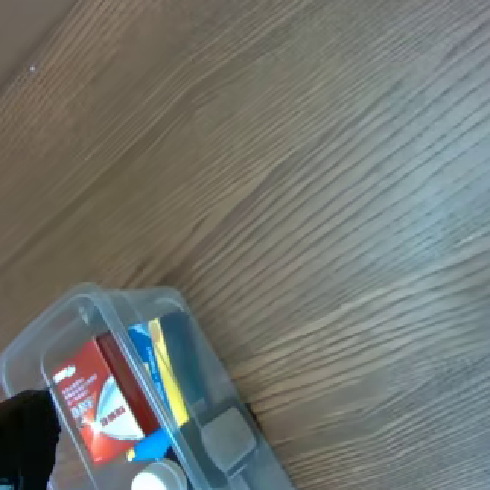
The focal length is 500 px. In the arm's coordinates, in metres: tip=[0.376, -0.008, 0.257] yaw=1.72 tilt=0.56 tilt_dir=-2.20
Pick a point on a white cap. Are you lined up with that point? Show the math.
White cap: at (159, 487)
Going straight down, the gripper lands at: (444, 271)
Offset right in the picture ≈ -0.153 m
Offset up in the picture ≈ -0.132 m
Picture right, in the arm's axes = (cos(yaw), sin(yaw)) = (cos(1.72), sin(1.72)) = (-0.149, 0.989)
Picture up, in the arm's axes = (-sin(yaw), cos(yaw)) = (-0.989, -0.149)
Move = offset right * picture right + offset up * picture up = -0.153 * (-0.149, 0.989) + (-0.132) * (-0.989, -0.149) = (0.153, -0.132) m
Goal = tip + move = (0.376, -0.008) + (0.153, -0.132) = (0.529, -0.140) m
Length of the move = sqrt(0.153^2 + (-0.132)^2) = 0.202 m
Lined up (within 0.02 m)? 0.202 >= 0.02, so no
